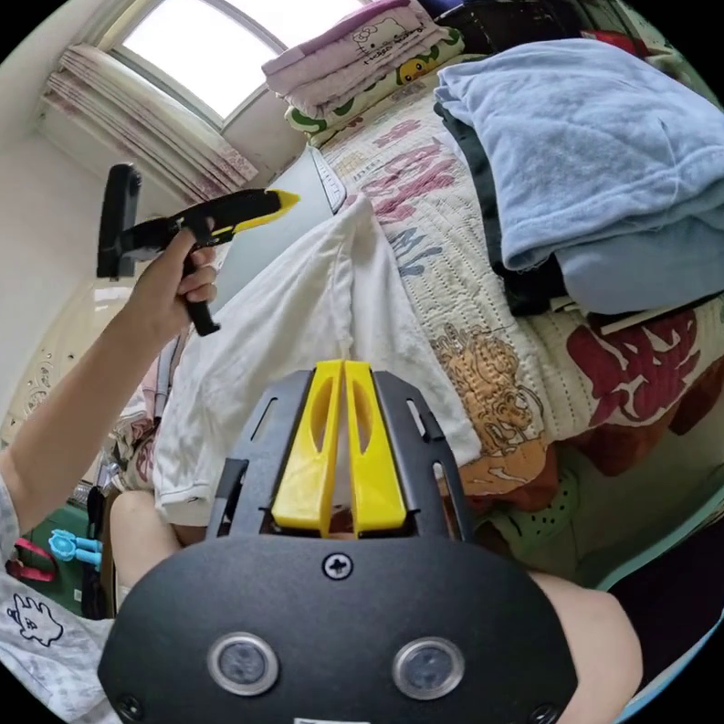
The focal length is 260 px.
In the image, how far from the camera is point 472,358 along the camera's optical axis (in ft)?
0.73

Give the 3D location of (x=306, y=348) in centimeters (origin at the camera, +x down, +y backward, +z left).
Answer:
(-1.7, -30.3, 6.6)

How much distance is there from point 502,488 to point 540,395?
0.375 ft

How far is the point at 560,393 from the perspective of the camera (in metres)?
0.18

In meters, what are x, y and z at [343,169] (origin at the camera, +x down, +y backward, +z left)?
(-0.610, -0.689, 0.045)

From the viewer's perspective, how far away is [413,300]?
0.28 m

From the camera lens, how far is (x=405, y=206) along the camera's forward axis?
39.5cm

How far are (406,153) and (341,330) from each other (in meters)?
0.50

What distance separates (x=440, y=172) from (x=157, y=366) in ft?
3.10

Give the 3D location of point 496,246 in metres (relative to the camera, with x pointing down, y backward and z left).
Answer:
(-0.106, -0.211, -0.126)

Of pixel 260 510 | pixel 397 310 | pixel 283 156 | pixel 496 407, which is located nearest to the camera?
pixel 260 510

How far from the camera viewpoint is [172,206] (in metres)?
1.84

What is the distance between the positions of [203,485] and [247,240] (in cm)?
89.2

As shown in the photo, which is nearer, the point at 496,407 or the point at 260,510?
the point at 260,510

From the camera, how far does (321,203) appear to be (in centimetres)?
57.5

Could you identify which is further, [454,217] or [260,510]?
[454,217]

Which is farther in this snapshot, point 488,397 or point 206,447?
point 206,447

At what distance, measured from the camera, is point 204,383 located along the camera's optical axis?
0.37 metres

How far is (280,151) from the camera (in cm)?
174.0

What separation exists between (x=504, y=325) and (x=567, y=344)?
0.06 m

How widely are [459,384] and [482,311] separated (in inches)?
2.88

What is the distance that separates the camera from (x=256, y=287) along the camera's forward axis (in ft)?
1.50

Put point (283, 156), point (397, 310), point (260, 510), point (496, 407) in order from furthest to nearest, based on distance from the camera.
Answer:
point (283, 156) → point (397, 310) → point (496, 407) → point (260, 510)
